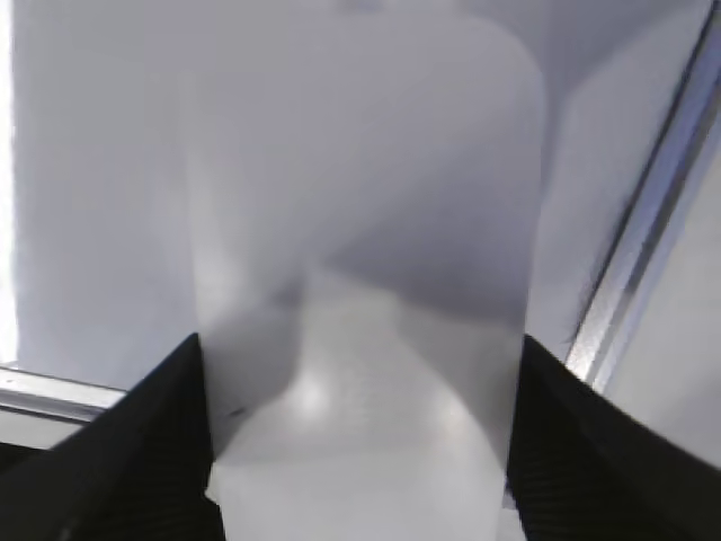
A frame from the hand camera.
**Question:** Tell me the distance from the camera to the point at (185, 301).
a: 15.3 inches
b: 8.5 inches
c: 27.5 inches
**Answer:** b

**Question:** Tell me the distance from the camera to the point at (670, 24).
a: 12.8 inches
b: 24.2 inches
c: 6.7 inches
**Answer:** c

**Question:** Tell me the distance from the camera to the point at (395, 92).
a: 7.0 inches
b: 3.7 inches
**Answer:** b

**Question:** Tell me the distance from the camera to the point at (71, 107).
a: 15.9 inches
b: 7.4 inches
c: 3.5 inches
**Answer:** b

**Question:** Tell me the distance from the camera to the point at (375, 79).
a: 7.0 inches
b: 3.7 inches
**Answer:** b

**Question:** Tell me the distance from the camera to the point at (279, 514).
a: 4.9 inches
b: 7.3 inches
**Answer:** a

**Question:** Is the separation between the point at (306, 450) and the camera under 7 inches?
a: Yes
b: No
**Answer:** a

